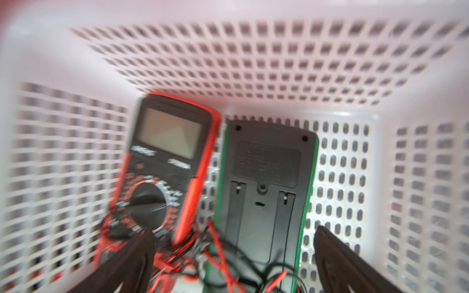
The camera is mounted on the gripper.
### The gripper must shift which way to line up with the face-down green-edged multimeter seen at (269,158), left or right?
right

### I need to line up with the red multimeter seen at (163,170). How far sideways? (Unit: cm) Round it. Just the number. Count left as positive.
7

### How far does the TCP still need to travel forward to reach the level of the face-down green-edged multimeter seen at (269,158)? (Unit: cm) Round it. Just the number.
7

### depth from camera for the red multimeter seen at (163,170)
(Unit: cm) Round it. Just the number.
16

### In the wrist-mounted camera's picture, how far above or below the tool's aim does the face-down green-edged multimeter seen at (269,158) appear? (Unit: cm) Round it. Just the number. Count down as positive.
-1

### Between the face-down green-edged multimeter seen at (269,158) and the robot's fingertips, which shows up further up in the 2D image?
the face-down green-edged multimeter seen at (269,158)

